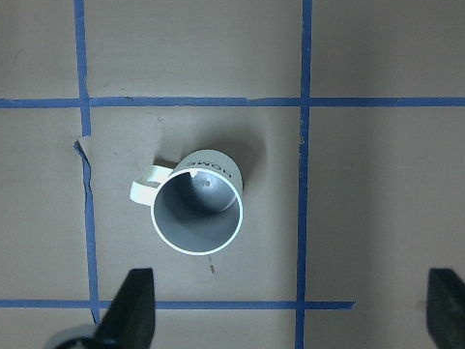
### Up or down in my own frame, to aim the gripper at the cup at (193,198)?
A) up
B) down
B

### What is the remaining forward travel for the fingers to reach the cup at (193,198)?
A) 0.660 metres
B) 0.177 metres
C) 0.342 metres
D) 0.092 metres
C

